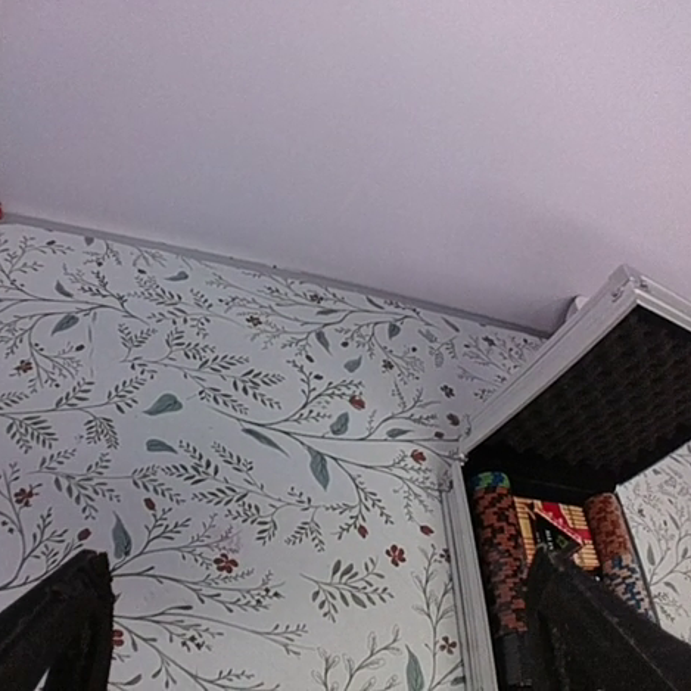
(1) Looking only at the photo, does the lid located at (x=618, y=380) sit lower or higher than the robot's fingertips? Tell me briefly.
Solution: In the photo, the lid located at (x=618, y=380) appears higher than the robot's fingertips.
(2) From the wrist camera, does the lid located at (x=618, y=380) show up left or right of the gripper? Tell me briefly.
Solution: Right!
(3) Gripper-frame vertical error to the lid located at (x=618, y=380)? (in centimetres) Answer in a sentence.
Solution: Shift 8.2 cm down.
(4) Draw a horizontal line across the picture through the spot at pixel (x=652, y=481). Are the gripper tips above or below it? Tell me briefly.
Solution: The gripper tips appear below the spot at pixel (x=652, y=481) in the picture.
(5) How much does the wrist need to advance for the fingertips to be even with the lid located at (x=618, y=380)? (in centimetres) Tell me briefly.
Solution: Still 21.0 cm.
